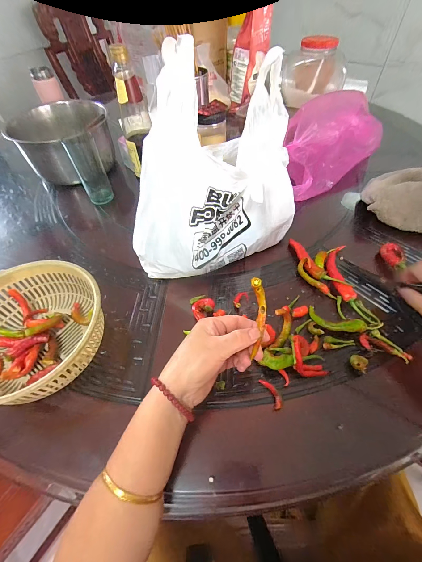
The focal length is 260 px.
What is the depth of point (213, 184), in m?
0.314
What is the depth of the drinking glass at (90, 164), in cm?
54.1
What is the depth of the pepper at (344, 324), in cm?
36.4
